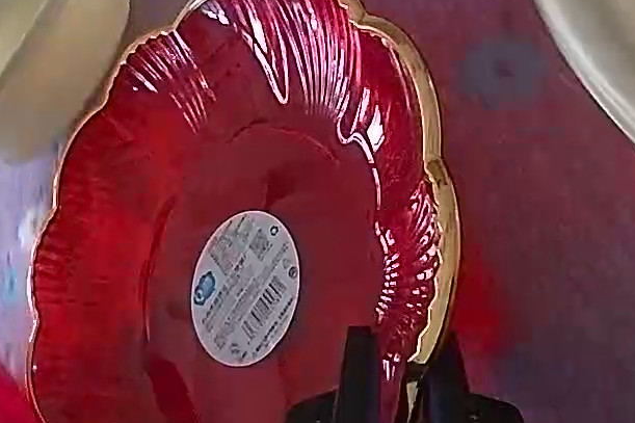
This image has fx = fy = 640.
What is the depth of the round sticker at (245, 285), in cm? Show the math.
Real size ≈ 4.2 cm
Opposite edges: (239, 366), (251, 210)
Size in the image = √((251 - 239)² + (366 - 210)²) = 156 px
Distance = focal length · real size / size in the image = 640 · 4.2 / 156 = 17.2 cm
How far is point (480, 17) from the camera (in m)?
0.164
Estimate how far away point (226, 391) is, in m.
0.158
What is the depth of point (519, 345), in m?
0.129
